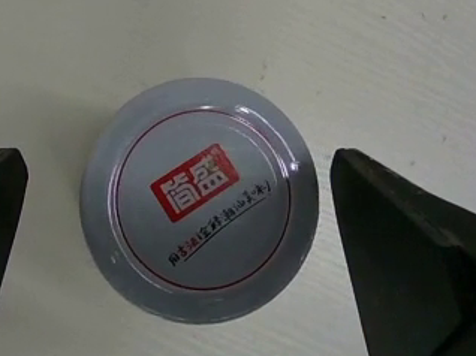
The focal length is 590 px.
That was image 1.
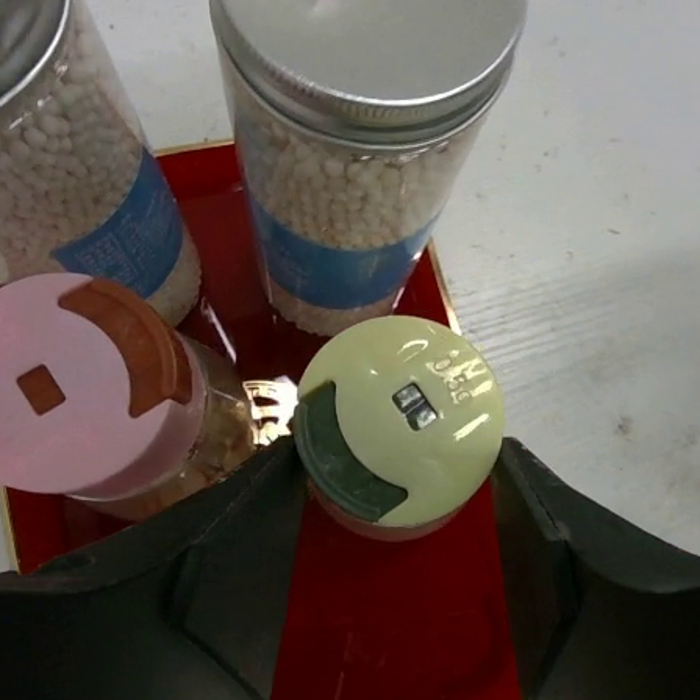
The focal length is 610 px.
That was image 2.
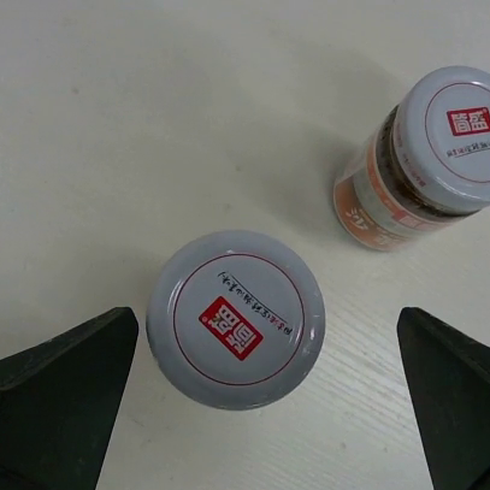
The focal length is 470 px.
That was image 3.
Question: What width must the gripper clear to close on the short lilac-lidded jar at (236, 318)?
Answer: Best guess: 2.3 in.

